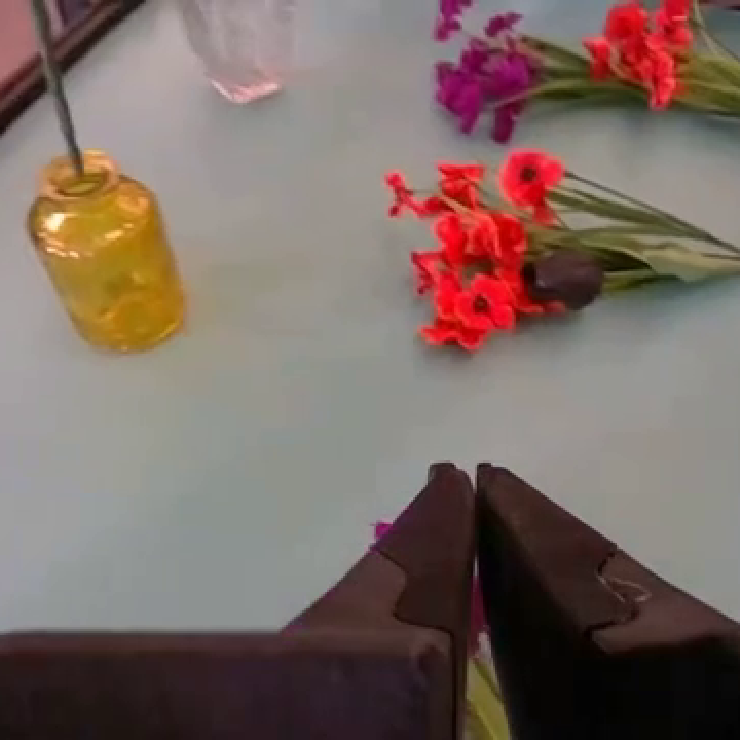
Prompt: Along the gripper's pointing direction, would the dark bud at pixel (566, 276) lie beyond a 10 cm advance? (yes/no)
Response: Yes

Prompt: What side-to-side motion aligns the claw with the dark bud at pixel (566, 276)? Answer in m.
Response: Right: 0.073 m

